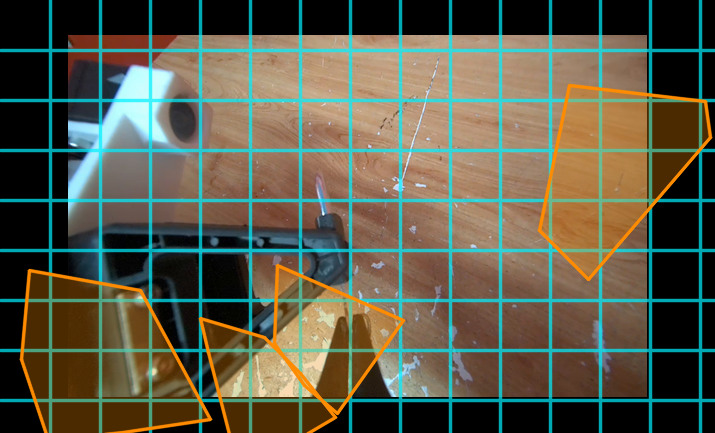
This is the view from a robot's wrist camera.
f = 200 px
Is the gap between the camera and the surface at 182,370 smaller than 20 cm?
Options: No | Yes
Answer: Yes
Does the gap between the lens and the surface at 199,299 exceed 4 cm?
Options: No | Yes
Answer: Yes
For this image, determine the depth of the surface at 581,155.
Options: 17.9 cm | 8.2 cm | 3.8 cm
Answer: 17.9 cm
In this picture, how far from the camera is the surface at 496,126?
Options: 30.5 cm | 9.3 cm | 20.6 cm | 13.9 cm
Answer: 20.6 cm
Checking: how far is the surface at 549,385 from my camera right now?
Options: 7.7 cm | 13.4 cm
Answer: 13.4 cm
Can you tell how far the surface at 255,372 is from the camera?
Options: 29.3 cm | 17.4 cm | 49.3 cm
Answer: 17.4 cm
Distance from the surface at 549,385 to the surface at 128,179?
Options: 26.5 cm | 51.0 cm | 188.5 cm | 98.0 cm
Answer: 26.5 cm
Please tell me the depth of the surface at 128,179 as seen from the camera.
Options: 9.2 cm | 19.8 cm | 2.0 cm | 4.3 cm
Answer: 9.2 cm
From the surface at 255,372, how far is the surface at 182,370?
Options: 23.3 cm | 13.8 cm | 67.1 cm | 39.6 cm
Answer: 13.8 cm
